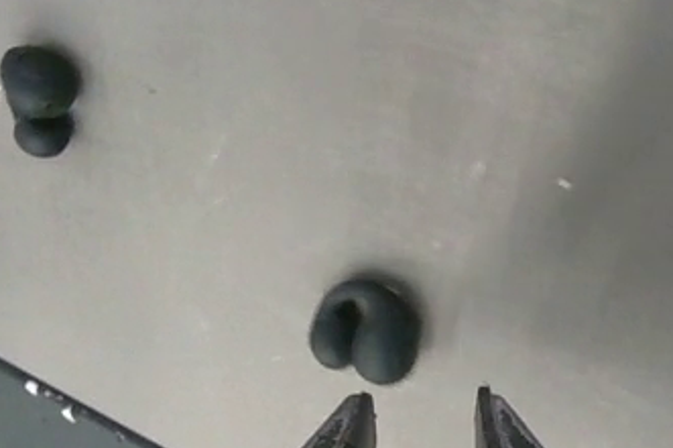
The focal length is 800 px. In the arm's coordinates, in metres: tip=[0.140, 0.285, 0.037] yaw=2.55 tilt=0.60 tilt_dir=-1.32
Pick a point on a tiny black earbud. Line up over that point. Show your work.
Tiny black earbud: at (366, 328)
Going straight down, the gripper lands at: (487, 344)
Error right in the image ≈ -0.026 m
Error up in the image ≈ 0.001 m
Image right, in the arm's axes = (cos(yaw), sin(yaw)) = (cos(2.55), sin(2.55)) = (-0.830, 0.558)
Image up, in the arm's axes = (-sin(yaw), cos(yaw)) = (-0.558, -0.830)
Move = error right * image right + error up * image up = -0.026 * (-0.830, 0.558) + 0.001 * (-0.558, -0.830) = (0.021, -0.015) m
Goal = tip + move = (0.140, 0.285) + (0.021, -0.015) = (0.161, 0.270) m
Length of the move = sqrt(0.021^2 + (-0.015)^2) = 0.026 m
Lined up before moving (within 0.02 m)? 0.026 >= 0.02, so no
